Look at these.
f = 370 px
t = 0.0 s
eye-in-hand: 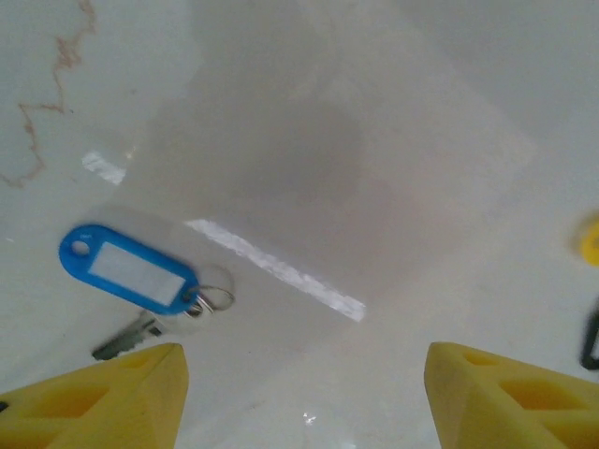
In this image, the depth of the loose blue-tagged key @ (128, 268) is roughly 13.0cm.
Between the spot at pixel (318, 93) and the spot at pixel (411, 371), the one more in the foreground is the spot at pixel (318, 93).
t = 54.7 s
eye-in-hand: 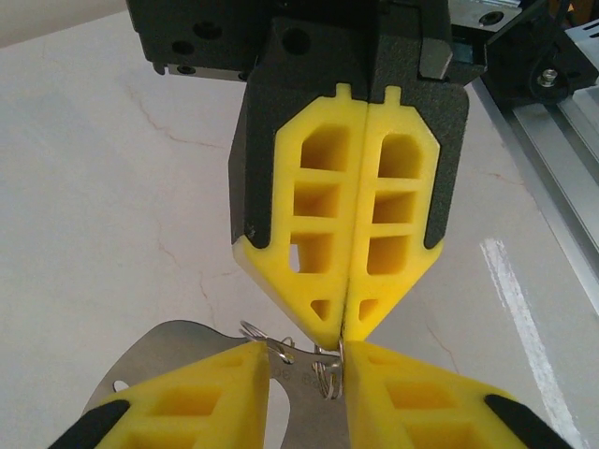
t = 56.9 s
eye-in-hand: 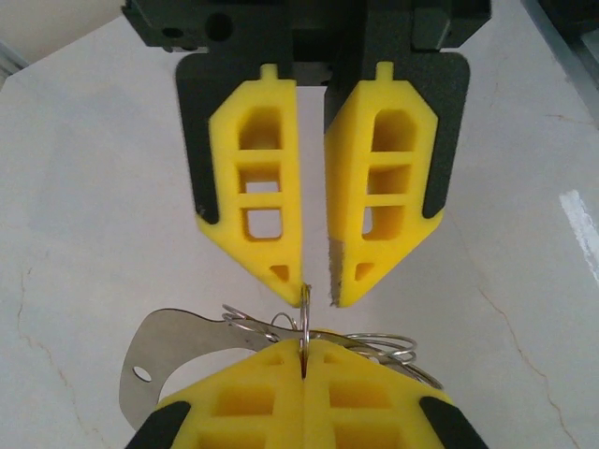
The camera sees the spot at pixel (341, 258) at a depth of 9.9cm.
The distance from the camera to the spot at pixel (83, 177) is 39.5cm.
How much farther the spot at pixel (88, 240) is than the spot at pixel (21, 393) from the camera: 5.2cm.
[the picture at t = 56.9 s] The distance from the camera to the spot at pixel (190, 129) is 8.3cm.
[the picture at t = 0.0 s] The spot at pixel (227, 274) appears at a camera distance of 13.7cm.
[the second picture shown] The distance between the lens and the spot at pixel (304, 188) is 8.4cm.
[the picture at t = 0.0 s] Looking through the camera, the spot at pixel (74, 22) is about 9.5cm away.
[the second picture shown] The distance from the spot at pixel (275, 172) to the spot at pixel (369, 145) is 2.2cm.
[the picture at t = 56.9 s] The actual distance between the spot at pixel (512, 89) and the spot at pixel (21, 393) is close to 42.9cm.
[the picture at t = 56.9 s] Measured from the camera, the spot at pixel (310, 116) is 30.0cm away.
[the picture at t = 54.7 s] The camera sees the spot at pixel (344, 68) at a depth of 8.0cm.
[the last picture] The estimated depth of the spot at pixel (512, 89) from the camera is 23.8cm.
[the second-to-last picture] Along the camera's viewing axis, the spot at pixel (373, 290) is 9.2cm out.
